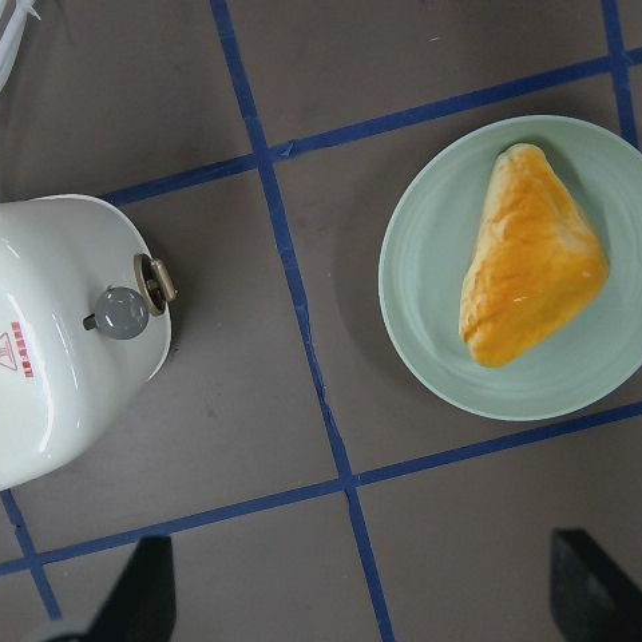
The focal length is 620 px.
The width of the small grey knob near (119, 314) is 1.0 inches.
